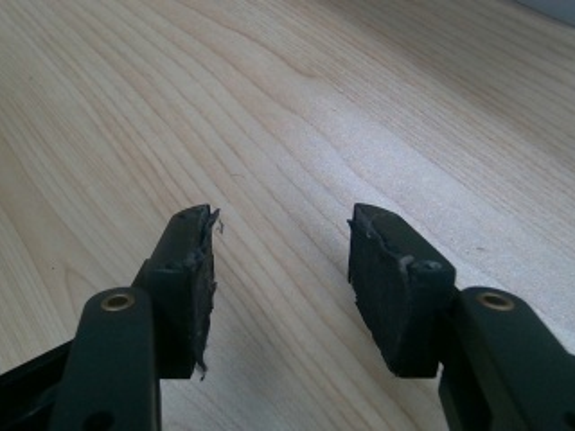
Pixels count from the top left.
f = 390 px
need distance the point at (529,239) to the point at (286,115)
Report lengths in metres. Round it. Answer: 0.09 m
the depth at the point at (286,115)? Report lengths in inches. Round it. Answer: 6 in
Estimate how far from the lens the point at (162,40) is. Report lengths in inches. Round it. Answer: 7 in
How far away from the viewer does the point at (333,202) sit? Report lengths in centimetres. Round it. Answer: 14 cm
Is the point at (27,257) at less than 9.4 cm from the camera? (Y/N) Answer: N
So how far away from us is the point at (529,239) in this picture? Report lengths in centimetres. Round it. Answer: 13 cm
